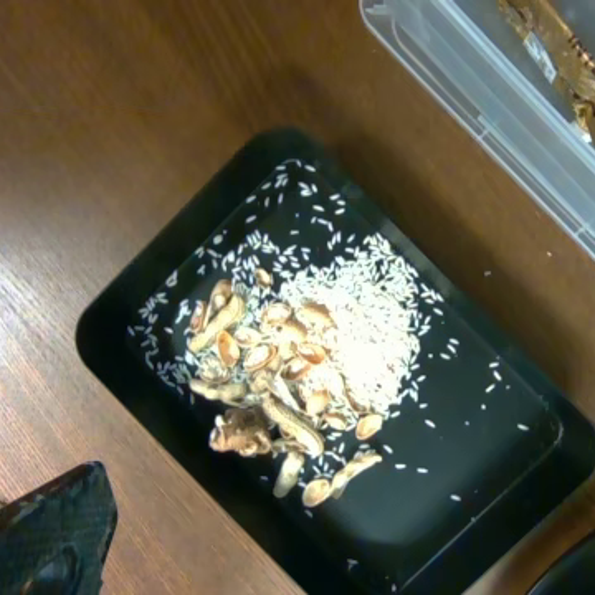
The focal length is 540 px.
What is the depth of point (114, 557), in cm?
35.7
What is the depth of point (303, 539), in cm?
34.4
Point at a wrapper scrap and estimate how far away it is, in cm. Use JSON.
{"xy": [574, 83], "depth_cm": 30.0}
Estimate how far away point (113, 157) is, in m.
0.351
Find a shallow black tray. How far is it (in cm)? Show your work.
Position in the image: (511, 447)
Opposite edges: (170, 223), (498, 559)
Apparent span = √((498 − 170)² + (559 − 223)²) = 470 px
Real span ≈ 27.2 cm
Distance from the camera = focal length × real span ÷ apparent span = 540 × 27.2 ÷ 470 = 31.3 cm
